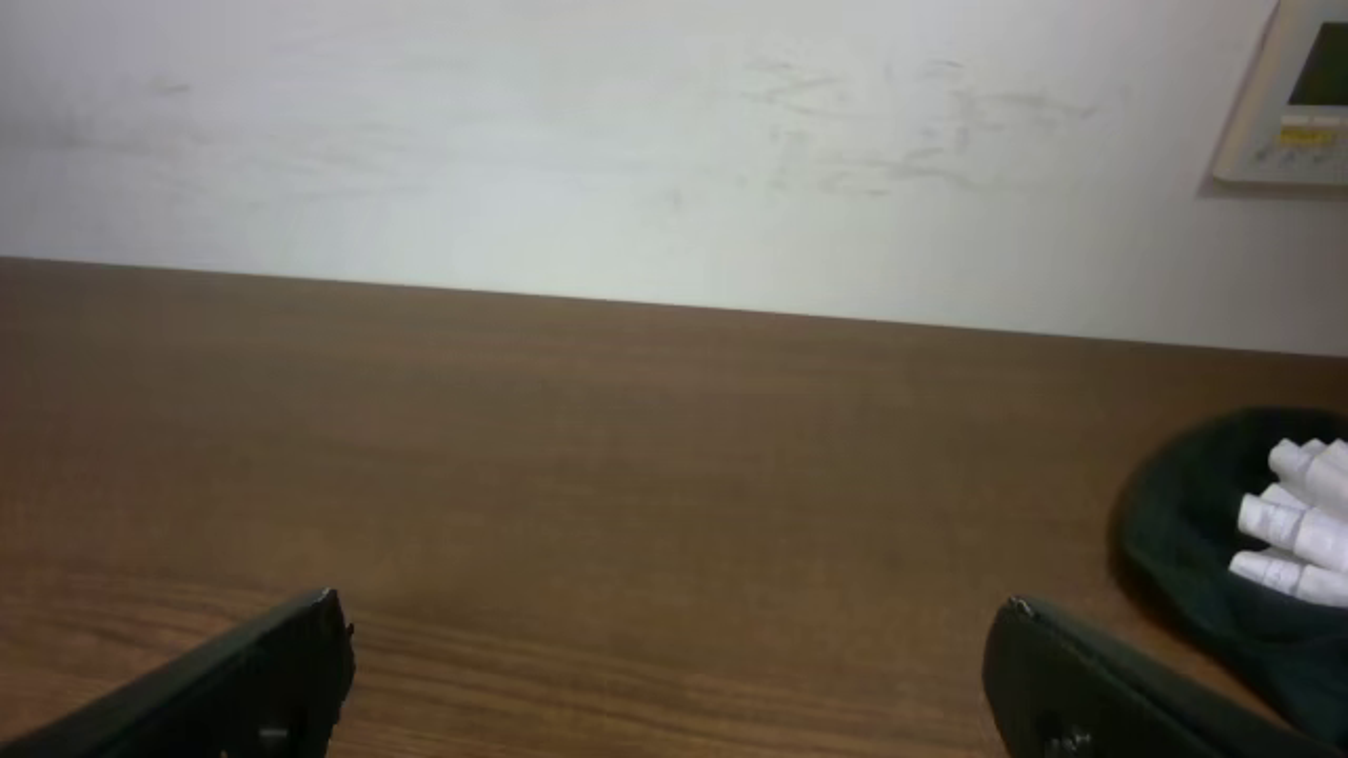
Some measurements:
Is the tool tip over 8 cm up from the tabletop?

Yes.

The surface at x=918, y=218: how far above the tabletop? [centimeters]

Approx. 9.5 cm.

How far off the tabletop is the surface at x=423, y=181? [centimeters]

Approx. 10.4 cm.

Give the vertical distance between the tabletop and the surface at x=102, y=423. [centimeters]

Approx. 0.0 cm.

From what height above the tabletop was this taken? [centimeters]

Approx. 25.2 cm.

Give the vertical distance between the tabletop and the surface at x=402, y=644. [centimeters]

Approx. 0.0 cm.

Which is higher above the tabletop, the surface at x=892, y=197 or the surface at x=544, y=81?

The surface at x=544, y=81.

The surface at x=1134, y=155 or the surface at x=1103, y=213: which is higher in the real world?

The surface at x=1134, y=155.

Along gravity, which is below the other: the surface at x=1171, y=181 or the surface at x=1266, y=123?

The surface at x=1171, y=181.

